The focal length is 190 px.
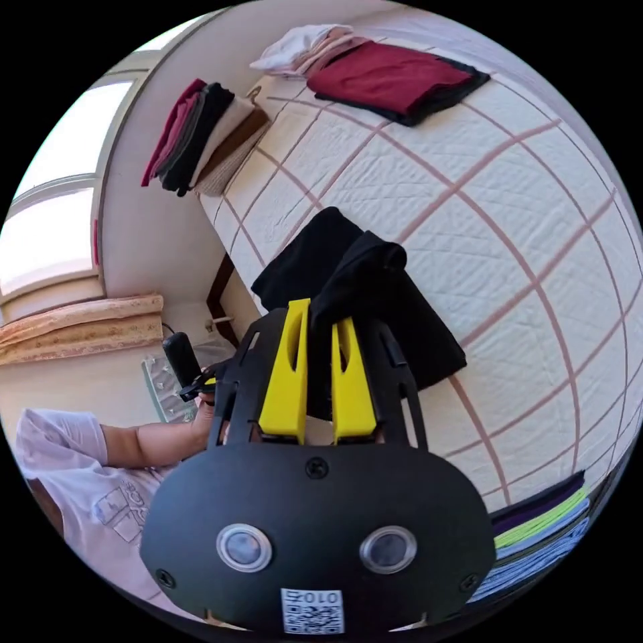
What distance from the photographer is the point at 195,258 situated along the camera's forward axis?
1.17m

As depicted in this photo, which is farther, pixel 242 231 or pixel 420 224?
pixel 242 231

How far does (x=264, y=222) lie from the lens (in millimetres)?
387

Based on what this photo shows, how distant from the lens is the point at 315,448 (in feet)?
0.16

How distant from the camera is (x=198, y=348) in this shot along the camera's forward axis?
1.21 meters

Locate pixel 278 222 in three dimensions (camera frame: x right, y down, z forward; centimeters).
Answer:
(-9.5, -23.3, 36.4)

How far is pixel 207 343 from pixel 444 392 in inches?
58.72

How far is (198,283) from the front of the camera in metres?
1.39

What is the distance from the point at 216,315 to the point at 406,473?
6.210 ft

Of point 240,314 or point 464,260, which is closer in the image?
point 464,260

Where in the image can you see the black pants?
(375, 301)

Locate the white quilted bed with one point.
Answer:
[509,221]

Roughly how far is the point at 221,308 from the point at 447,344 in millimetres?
1896

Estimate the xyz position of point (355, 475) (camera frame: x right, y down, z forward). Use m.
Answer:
(0.009, 0.041, 0.043)

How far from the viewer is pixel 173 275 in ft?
3.72

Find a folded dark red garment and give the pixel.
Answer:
[392, 77]

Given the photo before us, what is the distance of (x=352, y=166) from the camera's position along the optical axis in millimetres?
253

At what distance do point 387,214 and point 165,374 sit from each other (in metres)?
1.38

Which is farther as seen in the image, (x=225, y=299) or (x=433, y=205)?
(x=225, y=299)

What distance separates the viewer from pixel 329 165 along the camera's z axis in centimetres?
27.6
